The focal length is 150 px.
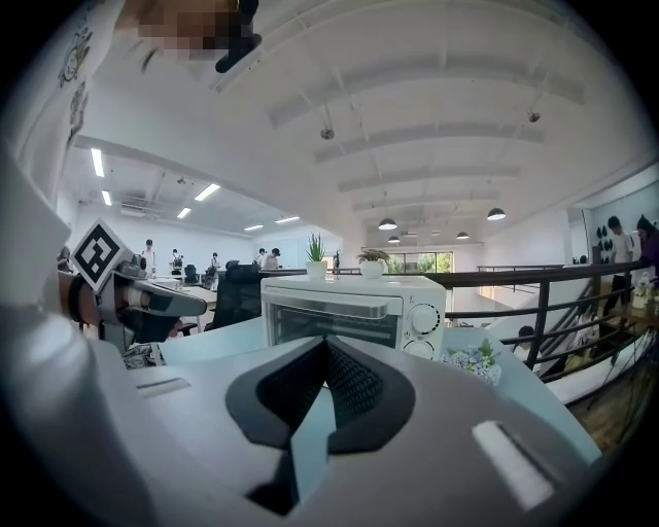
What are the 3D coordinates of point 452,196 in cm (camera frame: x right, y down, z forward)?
(384.8, -202.6, 390.9)

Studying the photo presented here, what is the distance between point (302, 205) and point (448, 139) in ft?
11.644

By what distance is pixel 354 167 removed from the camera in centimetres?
360.3

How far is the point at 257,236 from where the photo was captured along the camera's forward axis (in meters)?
6.105

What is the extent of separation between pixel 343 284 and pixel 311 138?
3.442 m

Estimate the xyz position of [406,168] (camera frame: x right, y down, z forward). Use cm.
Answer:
(198.0, -239.1, 343.2)

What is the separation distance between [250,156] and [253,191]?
572 mm

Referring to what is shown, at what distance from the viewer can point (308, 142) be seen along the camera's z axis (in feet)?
8.976

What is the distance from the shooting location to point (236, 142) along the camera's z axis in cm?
173.6

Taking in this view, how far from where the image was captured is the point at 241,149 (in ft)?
6.069

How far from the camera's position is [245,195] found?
2181 mm

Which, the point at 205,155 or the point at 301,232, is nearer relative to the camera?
the point at 205,155

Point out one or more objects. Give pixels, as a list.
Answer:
- flower sprig (477,360)

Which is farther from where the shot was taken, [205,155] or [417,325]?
[205,155]

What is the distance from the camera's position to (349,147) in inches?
116.06

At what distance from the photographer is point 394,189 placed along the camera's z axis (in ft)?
14.001

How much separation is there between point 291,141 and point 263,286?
3.404 meters

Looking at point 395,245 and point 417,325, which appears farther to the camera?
point 395,245
